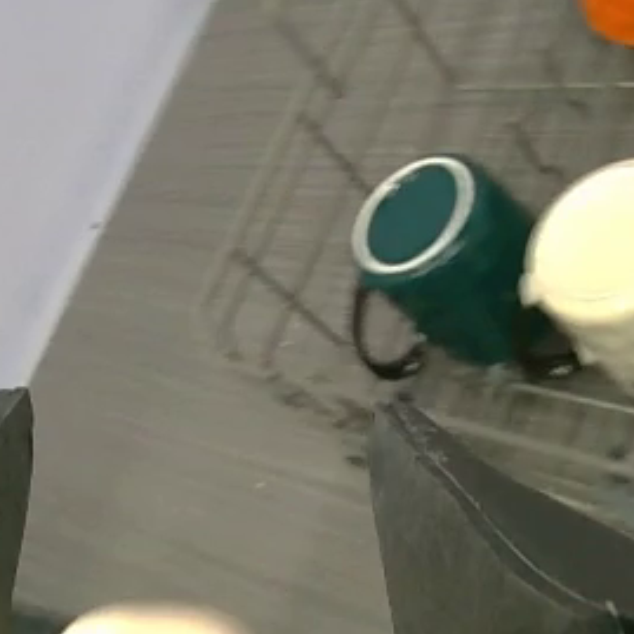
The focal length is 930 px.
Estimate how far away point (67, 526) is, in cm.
67.3
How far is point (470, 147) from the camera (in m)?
0.61
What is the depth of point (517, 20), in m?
0.64
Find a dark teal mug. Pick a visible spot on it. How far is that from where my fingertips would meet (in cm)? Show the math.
Where the fingertips would meet: pixel (195, 424), depth: about 14.9 cm
Dark teal mug: pixel (437, 232), depth: about 44.7 cm
Forward = object depth - fingertip depth = 44.7 - 14.9 = 29.8 cm
Right of the fingertips: about 11.1 cm
Down from the fingertips: about -5.7 cm
Straight-line distance = sqrt(forward^2 + right^2 + down^2) = sqrt(29.8^2 + 11.1^2 + (-5.7)^2) = 32.3 cm
